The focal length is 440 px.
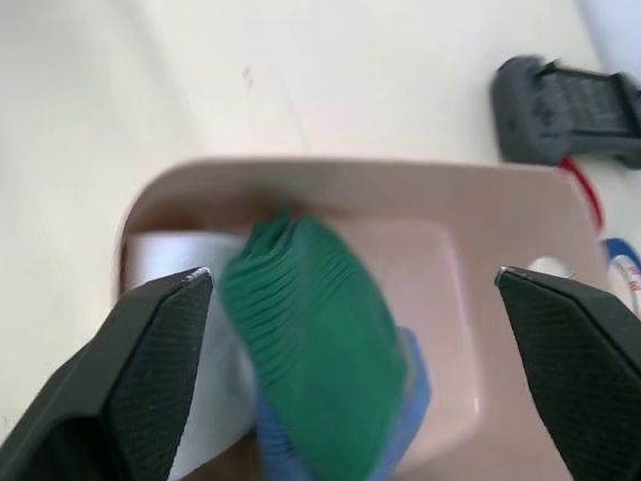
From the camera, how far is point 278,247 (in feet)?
0.538

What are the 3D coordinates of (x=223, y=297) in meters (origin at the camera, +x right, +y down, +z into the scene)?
(-0.033, 0.020, 0.150)

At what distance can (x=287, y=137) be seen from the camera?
24.6 cm

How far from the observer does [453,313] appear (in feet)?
0.919

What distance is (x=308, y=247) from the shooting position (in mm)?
172

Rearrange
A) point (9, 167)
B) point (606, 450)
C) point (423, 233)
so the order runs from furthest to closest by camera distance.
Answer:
point (423, 233) → point (9, 167) → point (606, 450)

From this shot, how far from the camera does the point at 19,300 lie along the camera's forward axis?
0.566 feet

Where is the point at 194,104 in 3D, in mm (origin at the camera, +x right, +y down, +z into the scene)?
(-65, -70, 222)

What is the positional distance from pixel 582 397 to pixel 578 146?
1.135 feet

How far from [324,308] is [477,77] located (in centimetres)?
27.9

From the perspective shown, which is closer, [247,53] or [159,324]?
[159,324]

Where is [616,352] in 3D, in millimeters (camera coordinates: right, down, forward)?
(44, 17, 64)

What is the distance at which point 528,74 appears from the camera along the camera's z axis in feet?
1.131

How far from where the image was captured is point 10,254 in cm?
17.4

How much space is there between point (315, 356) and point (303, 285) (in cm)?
2.7

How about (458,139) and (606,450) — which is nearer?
(606,450)

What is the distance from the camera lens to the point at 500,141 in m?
0.352

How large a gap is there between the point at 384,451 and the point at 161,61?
0.210 meters

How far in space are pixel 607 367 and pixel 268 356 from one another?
11.0cm

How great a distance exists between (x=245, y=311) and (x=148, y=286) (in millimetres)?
71

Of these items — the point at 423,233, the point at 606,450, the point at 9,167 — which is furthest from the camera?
the point at 423,233

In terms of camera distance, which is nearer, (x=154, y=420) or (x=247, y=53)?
(x=154, y=420)

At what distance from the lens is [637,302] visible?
1.362 ft
